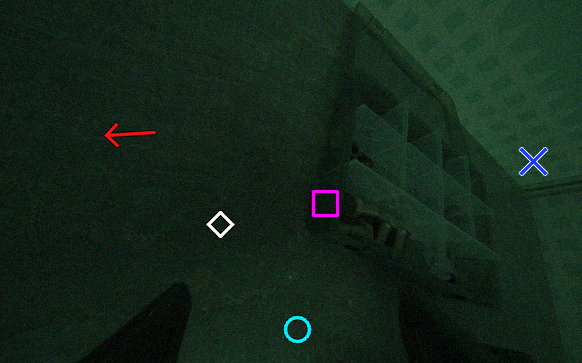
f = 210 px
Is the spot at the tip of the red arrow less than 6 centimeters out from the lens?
nope

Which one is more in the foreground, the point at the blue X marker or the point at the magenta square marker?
the point at the magenta square marker

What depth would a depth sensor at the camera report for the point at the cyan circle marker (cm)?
19.1 centimeters

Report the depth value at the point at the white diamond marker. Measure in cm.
18.0 centimeters

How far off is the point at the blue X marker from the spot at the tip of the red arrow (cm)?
91.8 centimeters

